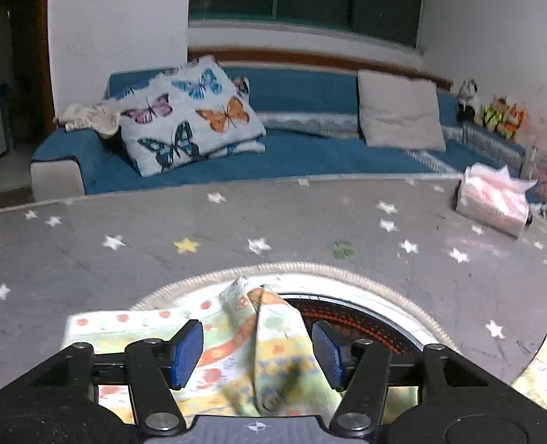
How far back from the lens is the grey star-printed table @ 80,255? In centimetres, please. Just the number.

30.6

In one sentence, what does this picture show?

It shows my two-fingered black gripper at a patterned cloth on a grey star-printed table, with a blue sofa in the background.

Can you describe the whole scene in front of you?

My black gripper is over a dark grey surface printed with stars, where a light cloth with a colourful pattern is bunched up between my fingers. A pink and white soft pack sits on the same surface. Behind it is a blue sofa with cushions, below a window.

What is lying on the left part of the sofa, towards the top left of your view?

It is a white cushion with a butterfly pattern.

Between the butterfly pillow @ 190,114 and the blue sofa @ 300,154, what's the distance? In centimetres, please. Just the number.

54.0

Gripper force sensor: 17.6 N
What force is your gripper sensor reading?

17.6 N

depth of the blue sofa @ 300,154
In centimetres, please. Just the number.

153.0

What's the distance from my viewpoint to the point at 24,164? In centimetres, please. Just the number.

215.2

